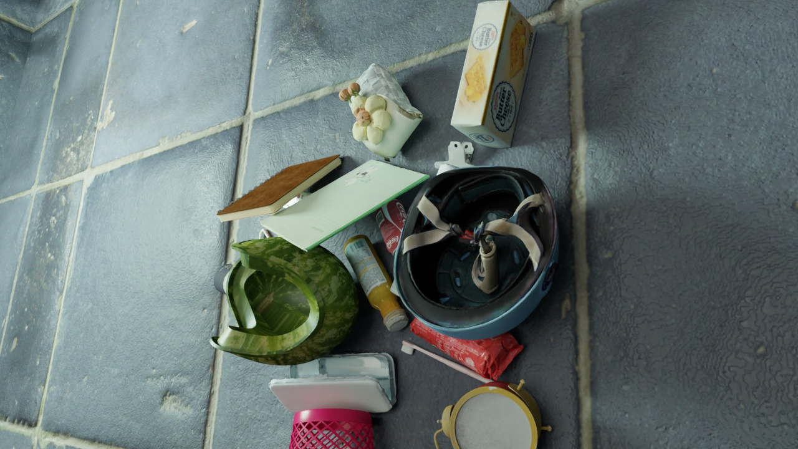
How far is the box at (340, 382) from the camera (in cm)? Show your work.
Edge pixels: (268, 383), (395, 382)
Real size parallel to the image plane ≈ 21.1 cm
Size in the image = √((395 − 268)² + (383 − 382)²) = 127 px
Focal length ≈ 570 px
Distance from the camera = focal length × real size ÷ size in the image = 570 × 21.1 ÷ 127 = 94.7 cm
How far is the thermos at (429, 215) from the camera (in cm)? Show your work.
Edge pixels: (443, 164), (398, 294)
Real size parallel to the image plane ≈ 22.7 cm
Size in the image = √((443 − 398)² + (294 − 164)²) = 138 px
Distance from the camera = focal length × real size ÷ size in the image = 570 × 22.7 ÷ 138 = 93.8 cm
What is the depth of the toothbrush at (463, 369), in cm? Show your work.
Edge pixels: (401, 346), (493, 381)
Real size parallel to the image plane ≈ 15.4 cm
Size in the image = √((493 − 401)² + (381 − 346)²) = 98 px
Distance from the camera = focal length × real size ÷ size in the image = 570 × 15.4 ÷ 98 = 89.6 cm
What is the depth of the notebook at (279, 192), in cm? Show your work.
Edge pixels: (233, 220), (334, 155)
Real size parallel to the image plane ≈ 23.5 cm
Size in the image = √((334 − 233)² + (220 − 155)²) = 120 px
Distance from the camera = focal length × real size ÷ size in the image = 570 × 23.5 ÷ 120 = 111.6 cm
